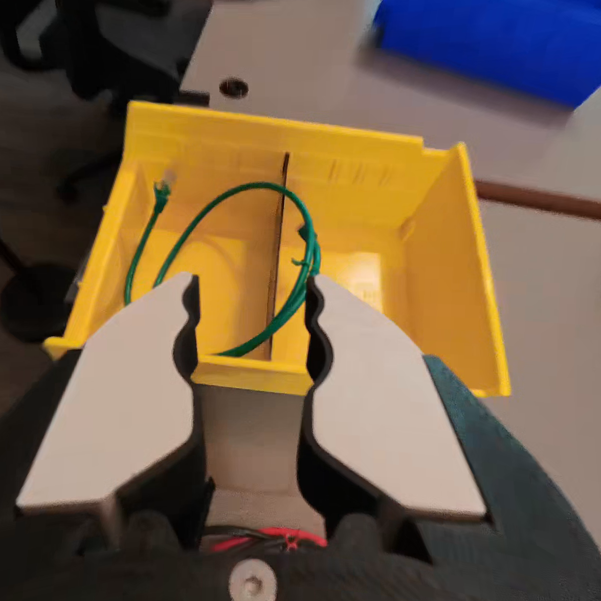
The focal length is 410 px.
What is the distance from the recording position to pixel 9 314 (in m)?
1.00

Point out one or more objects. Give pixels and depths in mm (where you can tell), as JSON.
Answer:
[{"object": "green ethernet cord", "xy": [215, 203]}, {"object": "yellow plastic bin", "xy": [449, 262], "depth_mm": 347}]

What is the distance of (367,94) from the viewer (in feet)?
1.73

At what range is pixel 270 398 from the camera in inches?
13.31

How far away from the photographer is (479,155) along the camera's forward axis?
19.99 inches

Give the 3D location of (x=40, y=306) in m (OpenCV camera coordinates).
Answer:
(-0.699, 0.019, 1.027)

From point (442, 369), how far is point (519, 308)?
0.37 meters

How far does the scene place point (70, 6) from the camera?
0.65 metres

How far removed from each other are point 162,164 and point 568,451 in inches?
16.70

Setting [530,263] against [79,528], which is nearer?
[79,528]

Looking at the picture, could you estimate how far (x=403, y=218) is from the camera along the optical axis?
0.43 metres

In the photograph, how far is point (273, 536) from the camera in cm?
28.3

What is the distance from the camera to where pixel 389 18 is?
1.771 ft

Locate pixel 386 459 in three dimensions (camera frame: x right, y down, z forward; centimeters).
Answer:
(1.4, 2.7, 7.3)

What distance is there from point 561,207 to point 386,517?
21.09 inches

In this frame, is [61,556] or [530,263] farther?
[530,263]

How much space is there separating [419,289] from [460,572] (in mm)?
342
